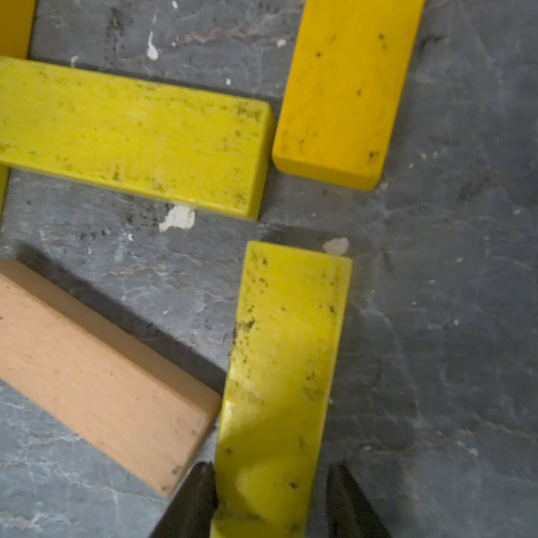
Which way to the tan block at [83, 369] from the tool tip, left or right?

Left

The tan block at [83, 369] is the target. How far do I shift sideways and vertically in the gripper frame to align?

5.9 cm to the left, 2.4 cm up

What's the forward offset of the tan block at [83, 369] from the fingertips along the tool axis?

1.6 cm

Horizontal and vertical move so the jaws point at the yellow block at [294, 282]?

0.4 cm to the right, 5.2 cm up

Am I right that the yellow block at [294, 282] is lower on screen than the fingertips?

No

